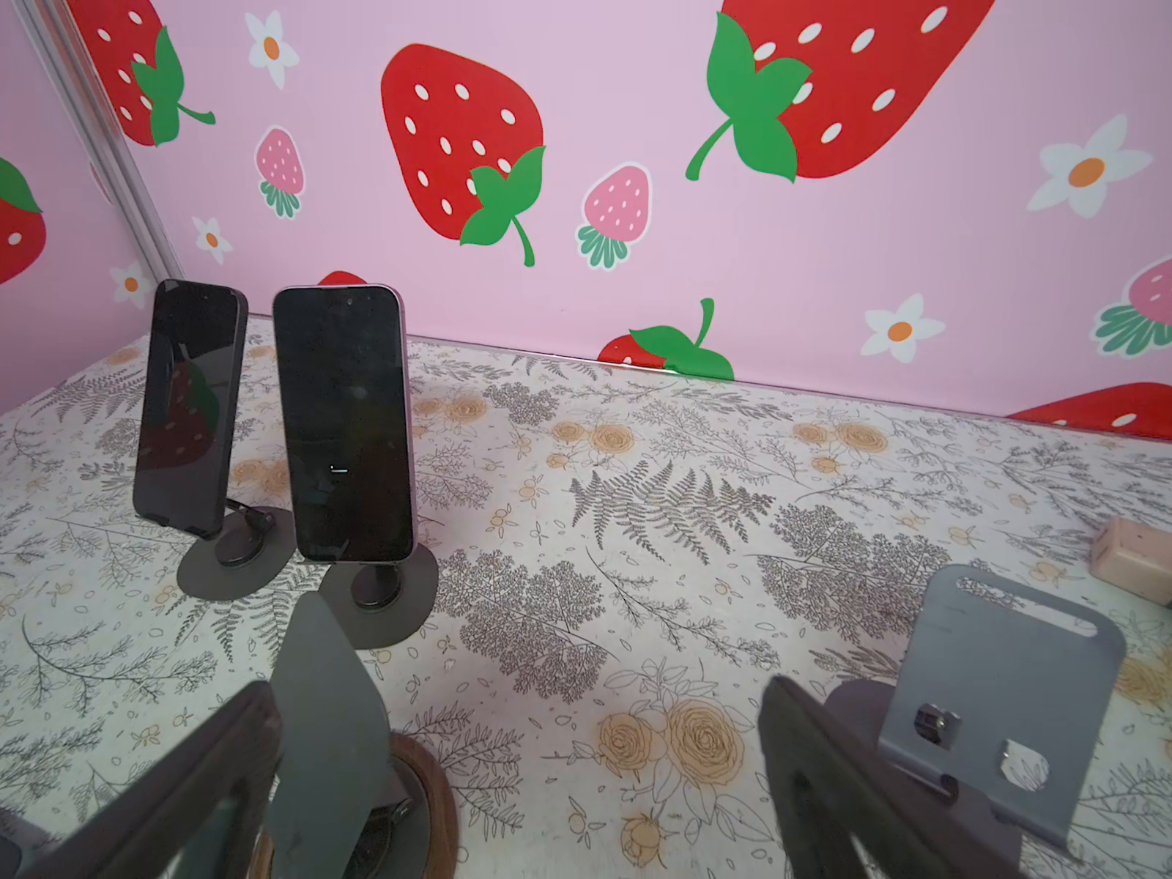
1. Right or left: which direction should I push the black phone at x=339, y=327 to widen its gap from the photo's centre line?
left
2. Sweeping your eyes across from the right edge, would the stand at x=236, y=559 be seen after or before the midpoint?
after
